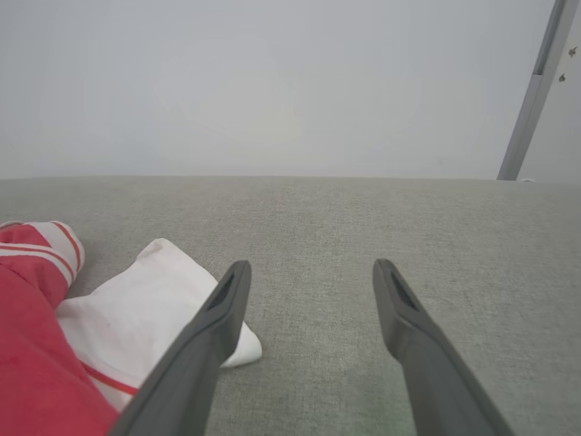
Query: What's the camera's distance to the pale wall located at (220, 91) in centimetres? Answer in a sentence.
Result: Along the camera's viewing axis, the pale wall located at (220, 91) is 48.1 cm out.
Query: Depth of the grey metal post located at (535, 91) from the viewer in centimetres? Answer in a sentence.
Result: The scene depth at the grey metal post located at (535, 91) is 45.4 cm.
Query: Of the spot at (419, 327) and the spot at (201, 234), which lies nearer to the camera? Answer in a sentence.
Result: Between the spot at (201, 234) and the spot at (419, 327), the nearer to the camera turns out to be the spot at (419, 327).
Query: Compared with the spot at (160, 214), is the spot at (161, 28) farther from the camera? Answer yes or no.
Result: Yes.
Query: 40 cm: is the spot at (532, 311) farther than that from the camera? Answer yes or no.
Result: No.
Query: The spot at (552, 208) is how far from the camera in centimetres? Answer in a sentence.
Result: From the viewpoint of this photo, the spot at (552, 208) is 28.8 cm away.
